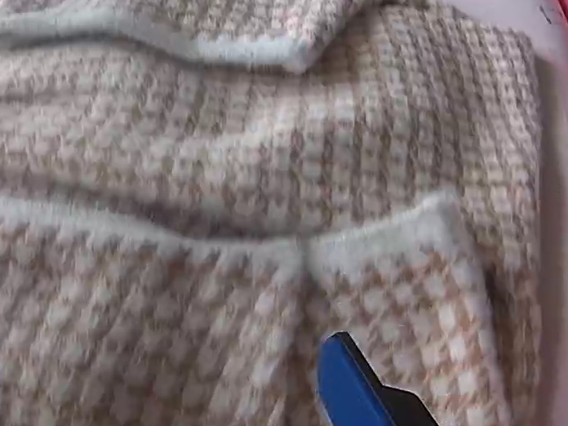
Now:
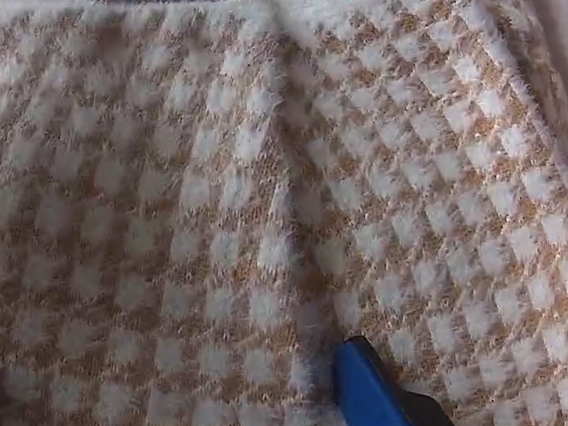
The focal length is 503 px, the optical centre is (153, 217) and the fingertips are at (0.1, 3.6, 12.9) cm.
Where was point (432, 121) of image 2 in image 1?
[410, 357]
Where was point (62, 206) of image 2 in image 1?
[129, 401]
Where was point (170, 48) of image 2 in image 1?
[219, 285]
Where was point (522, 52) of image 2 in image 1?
[508, 288]
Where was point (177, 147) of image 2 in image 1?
[213, 367]
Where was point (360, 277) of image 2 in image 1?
out of view
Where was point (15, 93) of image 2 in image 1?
[104, 312]
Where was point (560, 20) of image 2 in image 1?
[567, 230]
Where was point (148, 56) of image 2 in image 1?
[203, 289]
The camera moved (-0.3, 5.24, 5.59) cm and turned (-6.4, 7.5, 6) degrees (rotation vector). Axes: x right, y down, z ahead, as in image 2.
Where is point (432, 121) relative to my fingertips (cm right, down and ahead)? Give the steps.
Match in image 1: (410, 357)
Lens distortion: too large to triangulate
Depth by eye ≈ 12.9 cm
Right of the camera ≈ 8.2 cm
Down from the camera ≈ -2.8 cm
Offset = (right, down, depth) − fingertips = (8.2, -2.8, 12.9) − (0.1, 3.6, 12.9) = (8.1, -6.4, 0.0) cm
Between the fingers? no
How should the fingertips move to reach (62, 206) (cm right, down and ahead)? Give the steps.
Match in image 1: (129, 401)
Lens distortion: too large to triangulate
Depth by eye ≈ 12.0 cm
Right of the camera = (x − centre x) × depth ÷ focal length = (62 − 153) × 12.0 ÷ 503 = -2.2 cm
Down from the camera = (y − centre y) × depth ÷ focal length = (206 − 217) × 12.0 ÷ 503 = -0.3 cm
Offset = (right, down, depth) − fingertips = (-2.2, -0.3, 12.0) − (0.1, 3.6, 12.9) = (-2.3, -3.9, -0.9) cm
Between the fingers? no
